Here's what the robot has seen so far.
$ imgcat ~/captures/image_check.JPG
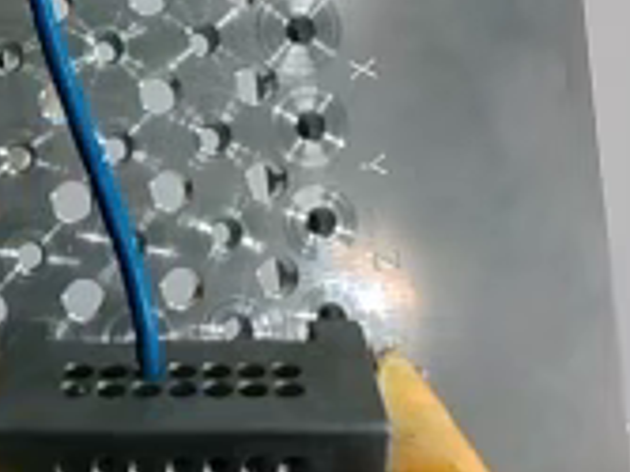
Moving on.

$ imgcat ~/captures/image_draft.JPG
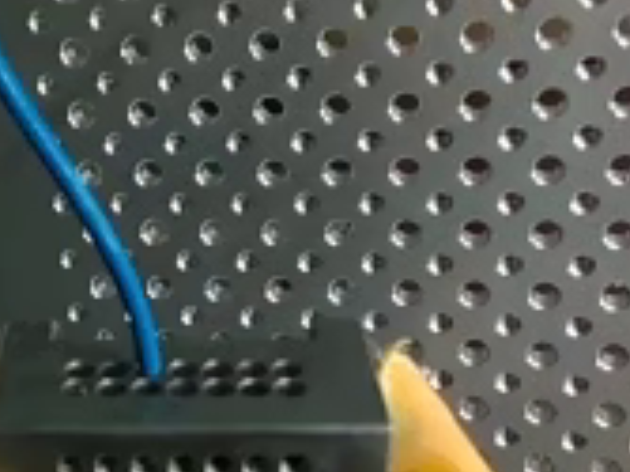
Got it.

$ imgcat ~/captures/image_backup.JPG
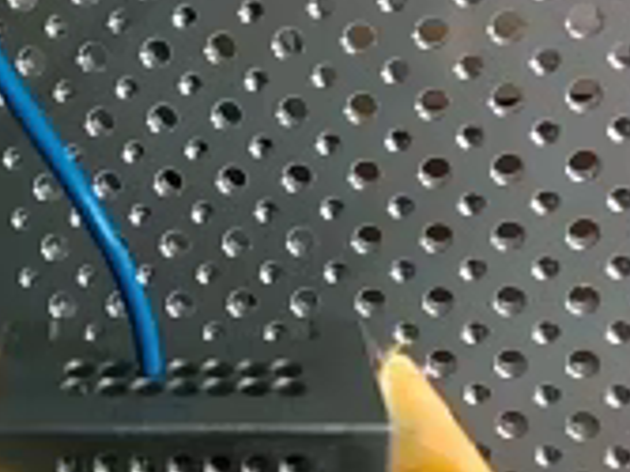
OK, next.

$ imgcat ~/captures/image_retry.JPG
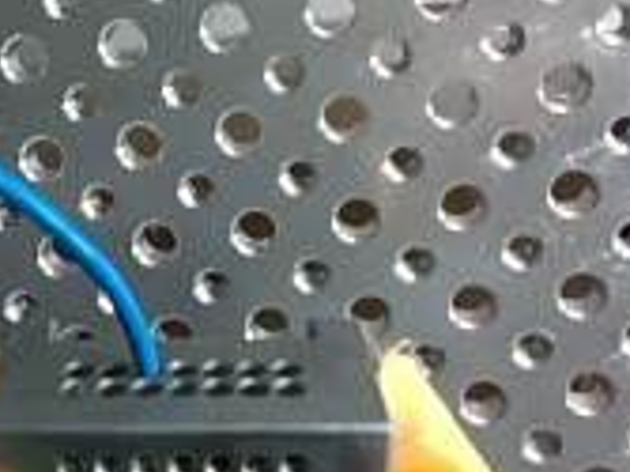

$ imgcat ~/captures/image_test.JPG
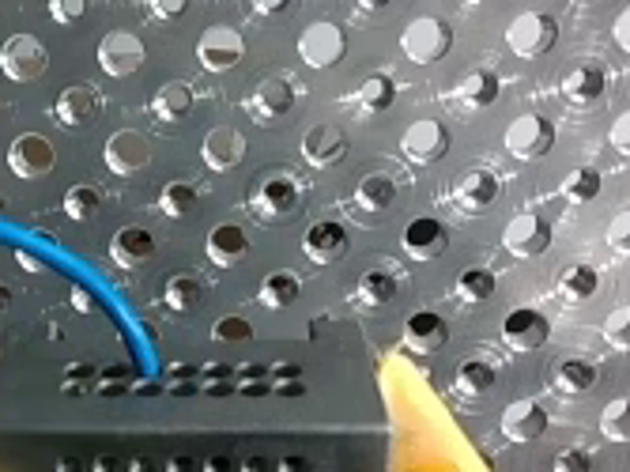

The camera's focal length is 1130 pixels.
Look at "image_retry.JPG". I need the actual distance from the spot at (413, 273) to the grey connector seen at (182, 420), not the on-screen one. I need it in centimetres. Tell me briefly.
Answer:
Around 11.7 cm, point to point.
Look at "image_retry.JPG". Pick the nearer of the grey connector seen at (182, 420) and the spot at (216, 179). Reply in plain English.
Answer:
The grey connector seen at (182, 420), by the look of it.
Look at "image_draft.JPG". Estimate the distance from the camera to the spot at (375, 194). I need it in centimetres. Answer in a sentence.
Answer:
I'd say 35.4 cm.
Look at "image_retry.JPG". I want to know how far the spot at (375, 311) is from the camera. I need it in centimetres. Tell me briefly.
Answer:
Close to 23.4 cm.
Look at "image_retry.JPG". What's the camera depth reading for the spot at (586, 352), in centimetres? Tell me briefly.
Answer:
Depth: 23.0 cm.
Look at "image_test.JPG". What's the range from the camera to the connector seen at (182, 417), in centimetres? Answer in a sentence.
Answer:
The connector seen at (182, 417) sits about 12.1 cm away.
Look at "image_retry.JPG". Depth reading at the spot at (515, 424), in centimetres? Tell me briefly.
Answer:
Somewhere near 23.4 cm.
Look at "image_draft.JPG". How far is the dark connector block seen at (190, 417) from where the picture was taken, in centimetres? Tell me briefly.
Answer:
11.9 cm or so.
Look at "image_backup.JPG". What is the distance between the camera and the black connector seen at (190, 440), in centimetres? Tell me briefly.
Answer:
11.8 cm or so.
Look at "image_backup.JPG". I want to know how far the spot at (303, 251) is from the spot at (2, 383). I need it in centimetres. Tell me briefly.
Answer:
23.0 cm
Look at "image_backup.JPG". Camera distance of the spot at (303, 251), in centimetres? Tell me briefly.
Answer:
Estimated at 35.1 cm.
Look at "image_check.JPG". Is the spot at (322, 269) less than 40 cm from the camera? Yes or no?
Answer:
Yes.
